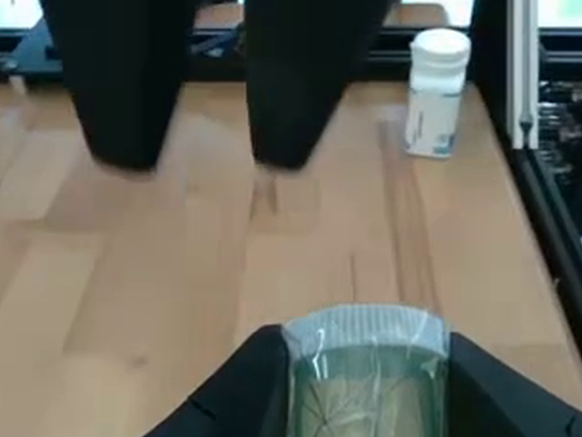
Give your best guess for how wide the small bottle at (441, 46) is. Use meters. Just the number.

0.04

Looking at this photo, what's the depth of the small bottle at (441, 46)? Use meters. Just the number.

0.43

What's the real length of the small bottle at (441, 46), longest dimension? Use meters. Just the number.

0.09

